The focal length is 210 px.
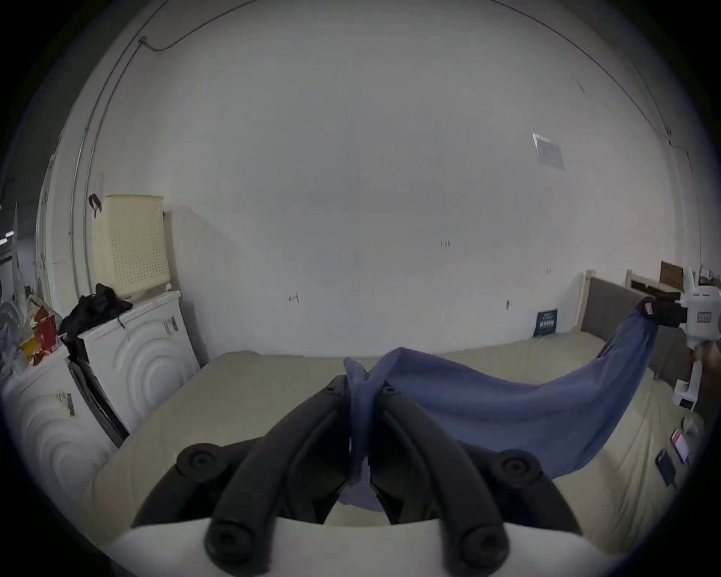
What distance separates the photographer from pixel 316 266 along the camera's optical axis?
0.841 metres

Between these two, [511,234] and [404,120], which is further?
[511,234]

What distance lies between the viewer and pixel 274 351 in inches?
37.34

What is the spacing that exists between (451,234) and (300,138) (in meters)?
0.728

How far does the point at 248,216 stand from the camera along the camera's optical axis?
796mm

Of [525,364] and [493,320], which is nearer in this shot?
[525,364]

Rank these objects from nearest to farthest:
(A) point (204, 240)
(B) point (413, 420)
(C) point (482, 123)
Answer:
(B) point (413, 420) < (C) point (482, 123) < (A) point (204, 240)

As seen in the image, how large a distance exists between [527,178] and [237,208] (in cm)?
131.6

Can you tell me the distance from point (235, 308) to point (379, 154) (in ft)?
3.065

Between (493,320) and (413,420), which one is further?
(493,320)

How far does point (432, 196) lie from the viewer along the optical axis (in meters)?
0.753

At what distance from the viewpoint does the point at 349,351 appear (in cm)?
92.7

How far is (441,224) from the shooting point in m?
0.780

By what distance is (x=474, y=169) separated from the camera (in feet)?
2.336

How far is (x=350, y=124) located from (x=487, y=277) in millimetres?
861

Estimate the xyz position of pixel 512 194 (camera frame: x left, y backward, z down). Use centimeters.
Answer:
(-66.9, -72.5, -42.2)

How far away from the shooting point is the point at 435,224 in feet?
2.563

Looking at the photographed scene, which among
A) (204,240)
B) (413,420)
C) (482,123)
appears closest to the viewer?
(413,420)

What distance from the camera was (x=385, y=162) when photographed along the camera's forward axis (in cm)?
72.6

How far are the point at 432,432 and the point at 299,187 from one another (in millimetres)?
877

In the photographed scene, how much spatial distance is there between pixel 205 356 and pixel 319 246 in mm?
953

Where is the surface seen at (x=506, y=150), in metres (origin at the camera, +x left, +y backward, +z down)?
(-0.654, -0.671, -0.626)

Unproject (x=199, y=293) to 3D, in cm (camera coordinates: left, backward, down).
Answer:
(83.5, -89.9, 1.9)
